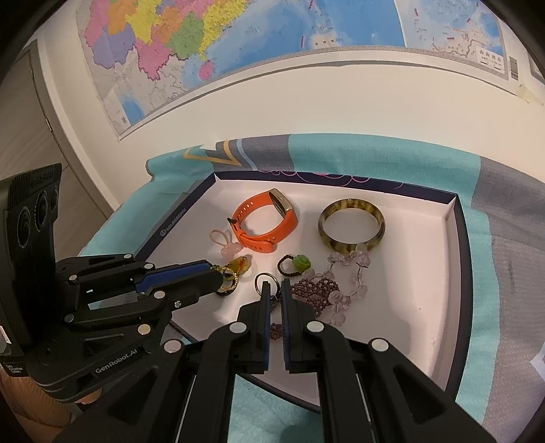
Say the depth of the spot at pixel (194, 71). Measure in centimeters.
Looks like 24.2 centimeters.
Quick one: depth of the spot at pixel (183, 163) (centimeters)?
Approximately 39.7 centimeters.
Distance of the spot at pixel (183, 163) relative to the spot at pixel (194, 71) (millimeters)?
202 millimeters or so.
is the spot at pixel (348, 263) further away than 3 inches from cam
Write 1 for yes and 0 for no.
1
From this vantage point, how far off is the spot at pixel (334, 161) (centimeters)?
Looks like 24.5 centimeters.
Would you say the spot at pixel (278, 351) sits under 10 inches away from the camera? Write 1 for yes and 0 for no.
1
